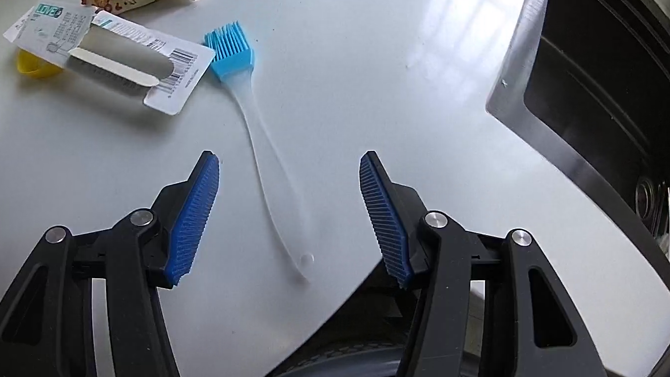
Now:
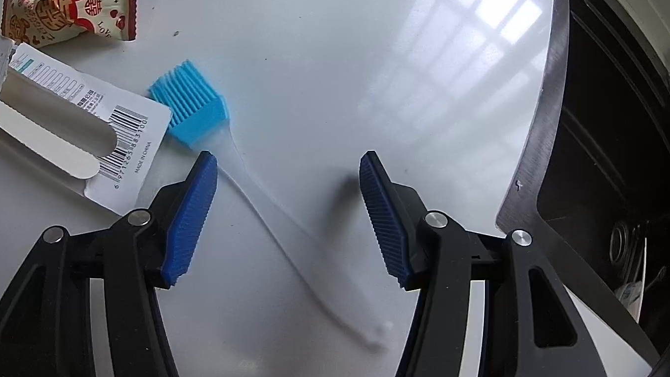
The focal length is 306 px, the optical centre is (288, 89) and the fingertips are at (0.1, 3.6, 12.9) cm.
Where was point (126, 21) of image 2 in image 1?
out of view
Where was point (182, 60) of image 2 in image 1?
[232, 20]
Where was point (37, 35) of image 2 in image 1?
[120, 2]
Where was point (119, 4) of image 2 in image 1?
out of view
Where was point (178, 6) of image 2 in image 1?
out of view
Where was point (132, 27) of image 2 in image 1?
out of view
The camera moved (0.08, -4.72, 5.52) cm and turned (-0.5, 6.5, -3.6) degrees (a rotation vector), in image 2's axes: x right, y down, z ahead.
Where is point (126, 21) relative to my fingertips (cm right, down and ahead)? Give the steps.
Match in image 1: out of view, so can't triangulate
Estimated depth ≈ 14.7 cm
Right of the camera ≈ -8.9 cm
Down from the camera ≈ -3.7 cm
From the fingertips = (right, down, depth) - fingertips = (-8.9, -3.7, 14.7) - (0.1, 3.6, 12.9) = (-9.0, -7.3, 1.8) cm
Would the fingertips close on that exact spot? no
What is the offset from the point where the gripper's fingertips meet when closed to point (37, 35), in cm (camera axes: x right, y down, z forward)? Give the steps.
Match in image 1: (120, 2)
Lens distortion: too large to triangulate
Estimated depth ≈ 14.0 cm
Right of the camera ≈ -15.6 cm
Down from the camera ≈ -3.4 cm
From the fingertips = (right, down, depth) - fingertips = (-15.6, -3.4, 14.0) - (0.1, 3.6, 12.9) = (-15.7, -7.0, 1.1) cm
Would the fingertips close on that exact spot? no
